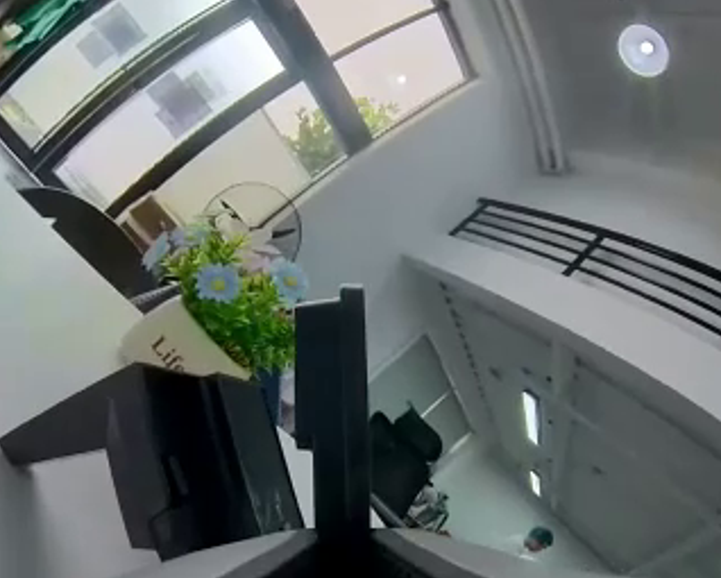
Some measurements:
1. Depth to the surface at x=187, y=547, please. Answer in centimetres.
Its depth is about 8.6 centimetres.
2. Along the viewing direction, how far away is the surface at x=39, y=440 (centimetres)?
I'd say 9.5 centimetres.
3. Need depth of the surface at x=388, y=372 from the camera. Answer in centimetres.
443.4 centimetres.
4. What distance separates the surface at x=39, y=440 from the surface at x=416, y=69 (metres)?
Looks like 4.431 metres.
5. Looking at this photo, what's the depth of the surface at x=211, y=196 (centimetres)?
That's 304.9 centimetres.
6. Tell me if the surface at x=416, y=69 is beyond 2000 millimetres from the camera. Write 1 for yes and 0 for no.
1
